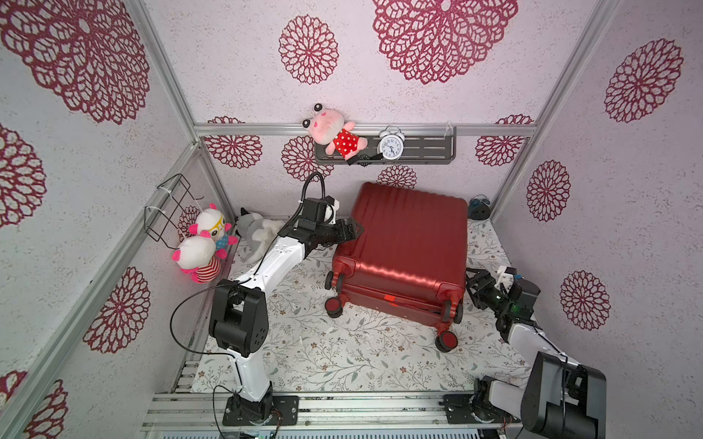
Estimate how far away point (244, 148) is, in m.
1.02
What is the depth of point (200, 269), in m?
0.92
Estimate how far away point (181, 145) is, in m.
0.91
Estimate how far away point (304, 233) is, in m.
0.66
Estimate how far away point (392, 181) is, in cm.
115.0
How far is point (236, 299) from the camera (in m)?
0.54
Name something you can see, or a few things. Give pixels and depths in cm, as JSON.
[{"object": "pink frog plush toy", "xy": [331, 130], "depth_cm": 84.9}, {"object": "white plush with yellow glasses", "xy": [210, 223], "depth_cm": 95.2}, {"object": "grey white plush dog", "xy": [251, 226], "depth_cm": 107.6}, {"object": "white plush red striped shirt", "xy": [194, 255], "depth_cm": 86.7}, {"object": "white twin-bell alarm clock", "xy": [391, 141], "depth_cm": 92.1}]
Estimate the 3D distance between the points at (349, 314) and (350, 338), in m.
0.09
